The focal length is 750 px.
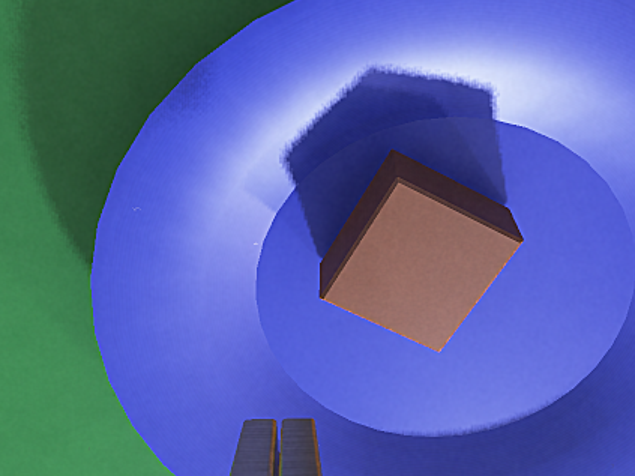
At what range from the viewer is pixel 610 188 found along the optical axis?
0.170 m

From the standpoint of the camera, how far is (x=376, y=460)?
20.7cm

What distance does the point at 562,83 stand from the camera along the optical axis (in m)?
0.151

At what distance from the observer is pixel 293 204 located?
173mm

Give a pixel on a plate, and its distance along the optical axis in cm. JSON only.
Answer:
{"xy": [574, 331], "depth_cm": 18.9}

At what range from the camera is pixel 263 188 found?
0.550 ft

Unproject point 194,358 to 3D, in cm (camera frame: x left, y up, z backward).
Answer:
(3.0, -2.9, -18.6)

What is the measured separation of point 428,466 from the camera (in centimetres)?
20.8

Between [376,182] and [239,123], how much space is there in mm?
33

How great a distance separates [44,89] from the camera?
0.165 m

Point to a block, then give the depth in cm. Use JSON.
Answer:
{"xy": [418, 253], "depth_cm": 16.0}

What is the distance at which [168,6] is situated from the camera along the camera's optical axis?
0.155 metres

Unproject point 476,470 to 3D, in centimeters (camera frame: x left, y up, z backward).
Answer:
(-4.3, -6.3, -20.7)
